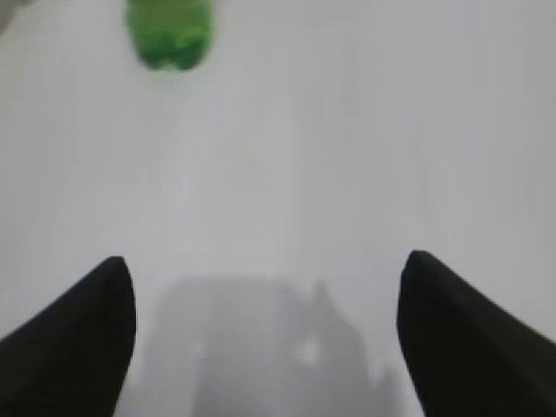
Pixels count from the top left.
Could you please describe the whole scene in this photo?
The photo shows a plain, pale grey-white surface, with a blurry green object partly in view near the top left. Two dark gripper fingers reach in from the bottom corners, and a soft grey shadow lies between them.

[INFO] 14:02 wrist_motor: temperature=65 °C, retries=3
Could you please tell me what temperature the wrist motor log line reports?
65 °C

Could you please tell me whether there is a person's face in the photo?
No, there is no face in the photo.

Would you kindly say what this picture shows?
It shows a blurry view of a pale surface with a green object near the top edge and two dark gripper fingers at the bottom.

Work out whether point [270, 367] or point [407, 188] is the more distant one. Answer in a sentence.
Between point [407, 188] and point [270, 367], the one that lies farther from the camera is point [407, 188].

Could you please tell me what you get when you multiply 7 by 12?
84

